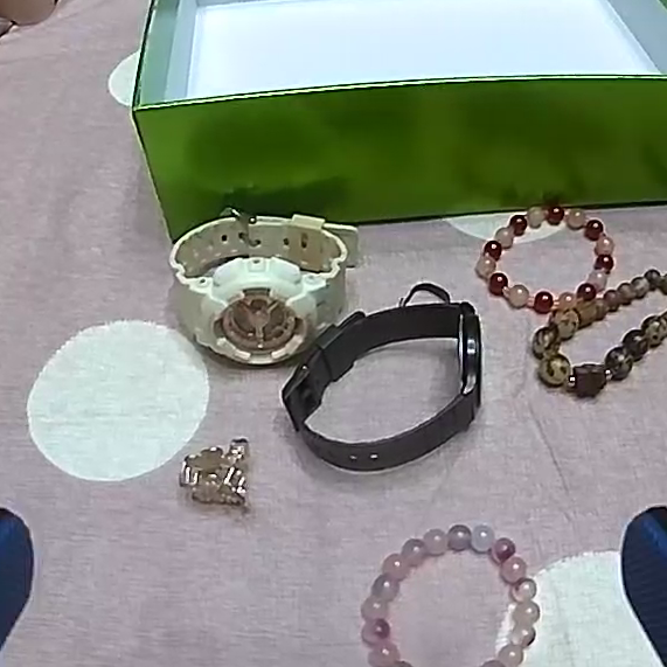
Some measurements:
The white watch at (255, 280) is approximately 6.2 centimetres in width.
The depth of the black watch at (359, 333) is 25.5 centimetres.
Depth comparison of the green box and the white watch at (255, 280): the farther is the green box.
